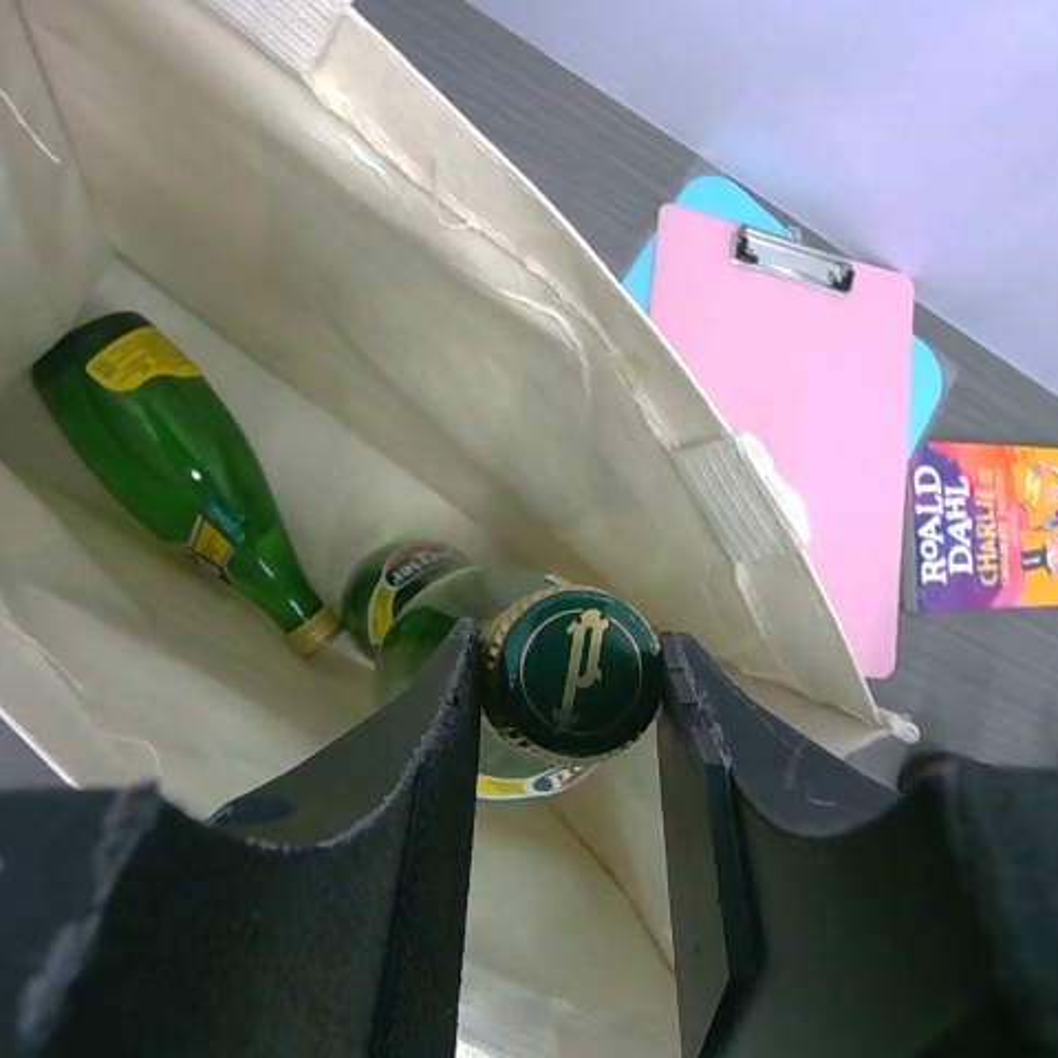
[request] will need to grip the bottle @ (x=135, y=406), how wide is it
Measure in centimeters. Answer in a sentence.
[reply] The true width of the bottle @ (x=135, y=406) is 6.1 cm.
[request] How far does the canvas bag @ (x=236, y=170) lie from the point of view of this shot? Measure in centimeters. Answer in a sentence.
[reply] Measured from the camera, the canvas bag @ (x=236, y=170) is 29.9 cm away.
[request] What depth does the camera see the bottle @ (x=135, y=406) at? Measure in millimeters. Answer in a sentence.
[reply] The bottle @ (x=135, y=406) lies at roughly 394 mm from the camera.
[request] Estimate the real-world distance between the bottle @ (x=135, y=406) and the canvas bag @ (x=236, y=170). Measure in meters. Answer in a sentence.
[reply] Measured in 3D, the distance from the bottle @ (x=135, y=406) to the canvas bag @ (x=236, y=170) is 0.145 m.
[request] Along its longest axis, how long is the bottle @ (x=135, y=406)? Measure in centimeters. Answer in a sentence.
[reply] The real-world length of the bottle @ (x=135, y=406) comes to approximately 18.6 cm.
